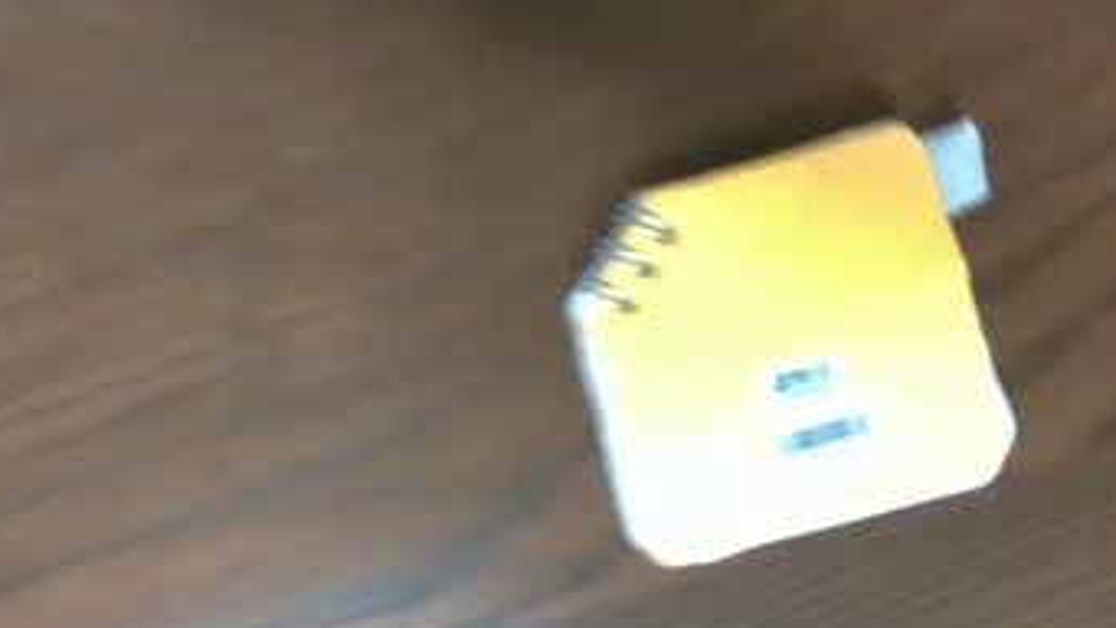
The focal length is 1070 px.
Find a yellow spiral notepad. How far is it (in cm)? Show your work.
Pixel: (787, 371)
Endpoints: (591, 398), (969, 293)
Size in pixels = √((969 - 591)² + (398 - 293)²) = 392 px
Real size ≈ 8.3 cm
Distance = focal length × real size / size in pixels = 1070 × 8.3 / 392 = 22.7 cm
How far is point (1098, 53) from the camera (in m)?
0.239
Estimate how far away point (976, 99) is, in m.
0.240
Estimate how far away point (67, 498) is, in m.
0.247
